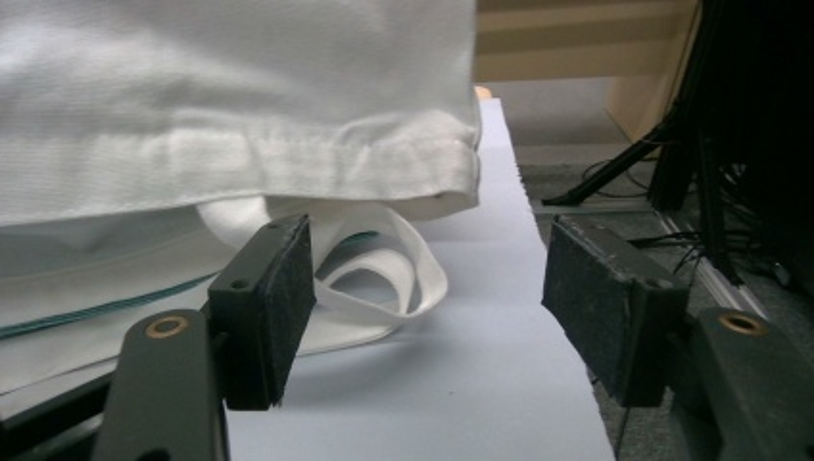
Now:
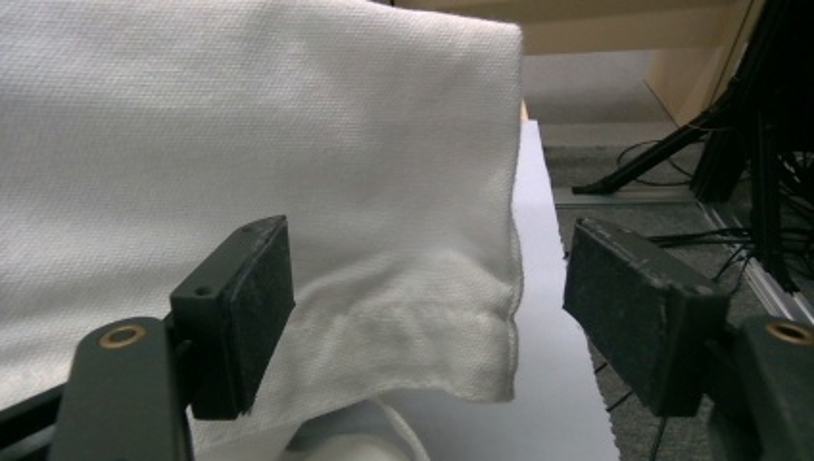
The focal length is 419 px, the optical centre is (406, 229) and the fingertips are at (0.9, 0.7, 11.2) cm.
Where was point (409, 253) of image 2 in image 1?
[409, 111]
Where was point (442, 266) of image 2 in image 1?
[431, 117]
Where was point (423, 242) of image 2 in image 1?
[418, 104]
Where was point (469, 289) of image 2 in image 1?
[448, 130]
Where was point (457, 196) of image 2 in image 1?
[439, 73]
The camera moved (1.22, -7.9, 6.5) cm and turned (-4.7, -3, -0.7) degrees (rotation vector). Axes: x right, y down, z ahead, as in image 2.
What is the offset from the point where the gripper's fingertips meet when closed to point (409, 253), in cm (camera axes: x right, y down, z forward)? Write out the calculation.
Match in image 1: (409, 111)
Lens distortion: small
Without the rotation = (409, 111) rotated by (4.7, 3, 0.7) degrees = (433, 73)
Parallax in y = 73 - 253 = -180 px
Pixels from centre = 73 - 229 = -156 px
Depth = (focal length * move down - pixels from centre * move ahead) / parallax = (419 * (-7.9) - (-156) * 6.5) / (-180) = (-3310.1 - (-1014)) / (-180) = -2296.1 / (-180) = 12.8 cm
Right of the camera = (x - centre x) * depth / focal length = (409 - 406) * 12.8 / 419 = 0.1 cm
Down from the camera = (y - centre y) * depth / focal length = (253 - 229) * 12.8 / 419 = 0.7 cm
From the fingertips = (right, down, depth) - fingertips = (0.1, 0.7, 12.8) - (0.9, 0.7, 11.2) = (-0.8, 0.0, 1.6) cm
Between the fingers? maybe
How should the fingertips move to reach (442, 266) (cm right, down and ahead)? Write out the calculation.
Match in image 1: (431, 117)
Lens distortion: small
Without the rotation = (431, 117) rotated by (4.7, 3, 0.7) degrees = (456, 79)
Parallax in y = 79 - 266 = -187 px
Pixels from centre = 79 - 229 = -150 px
Depth = (focal length * move down - pixels from centre * move ahead) / parallax = (419 * (-7.9) - (-150) * 6.5) / (-187) = (-3310.1 - (-975)) / (-187) = -2335.1 / (-187) = 12.5 cm
Right of the camera = (x - centre x) * depth / focal length = (442 - 406) * 12.5 / 419 = 1.1 cm
Down from the camera = (y - centre y) * depth / focal length = (266 - 229) * 12.5 / 419 = 1.1 cm
From the fingertips = (right, down, depth) - fingertips = (1.1, 1.1, 12.5) - (0.9, 0.7, 11.2) = (0.2, 0.4, 1.3) cm
Between the fingers? maybe
